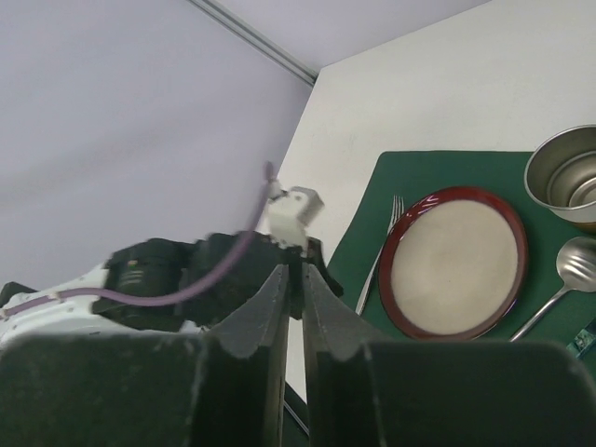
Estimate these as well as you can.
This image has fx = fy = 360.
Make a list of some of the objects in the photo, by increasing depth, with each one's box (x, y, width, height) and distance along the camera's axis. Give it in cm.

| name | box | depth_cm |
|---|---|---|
| metal spoon | [510, 237, 86, 104] | 33.1 |
| metal cup | [524, 125, 72, 108] | 34.6 |
| metal fork | [356, 195, 48, 121] | 56.3 |
| green placemat | [329, 151, 267, 194] | 56.6 |

